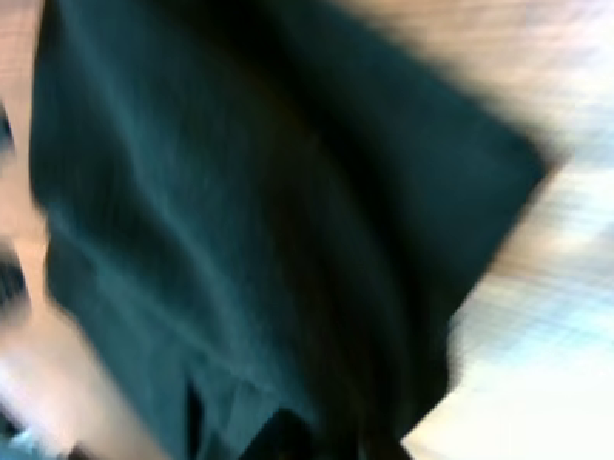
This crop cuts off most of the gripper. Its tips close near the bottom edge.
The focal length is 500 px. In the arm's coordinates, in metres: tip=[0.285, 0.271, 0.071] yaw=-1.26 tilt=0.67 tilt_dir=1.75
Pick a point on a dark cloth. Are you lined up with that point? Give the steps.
Dark cloth: pixel (283, 189)
Where the gripper would land if lowered vertically: (487, 299)
Error right in the picture ≈ -0.052 m
Error up in the picture ≈ 0.034 m
Picture right, in the arm's axes = (cos(yaw), sin(yaw)) = (cos(-1.26), sin(-1.26)) = (0.306, -0.952)
Picture up, in the arm's axes = (-sin(yaw), cos(yaw)) = (0.952, 0.306)
Move = error right × picture right + error up × picture up = -0.052 × (0.306, -0.952) + 0.034 × (0.952, 0.306) = (0.016, 0.060) m
New position = tip + move = (0.285, 0.271) + (0.016, 0.060) = (0.301, 0.331) m
Distance to move = √(0.016² + 0.060²) = 0.062 m
Lined up (within 0.02 m)? 0.062 ≥ 0.02, so no
